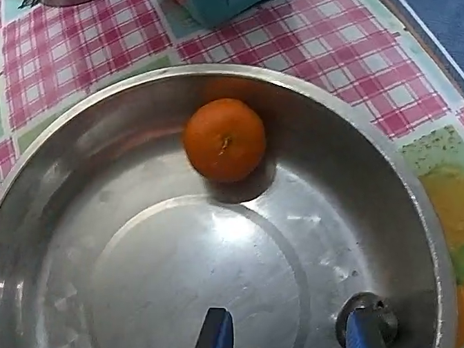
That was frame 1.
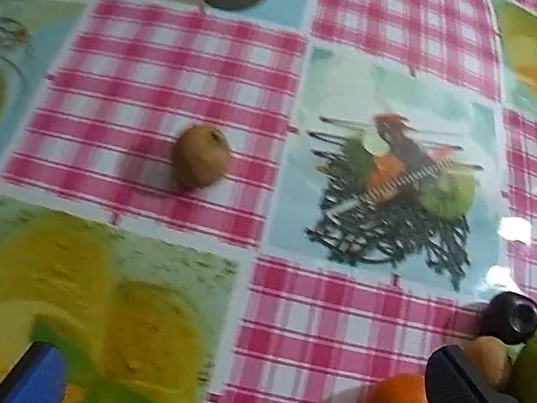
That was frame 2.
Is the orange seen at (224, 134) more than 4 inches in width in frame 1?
No.
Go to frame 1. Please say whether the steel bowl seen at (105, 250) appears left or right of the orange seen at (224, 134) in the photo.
left
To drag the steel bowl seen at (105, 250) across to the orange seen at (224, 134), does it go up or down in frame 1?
up
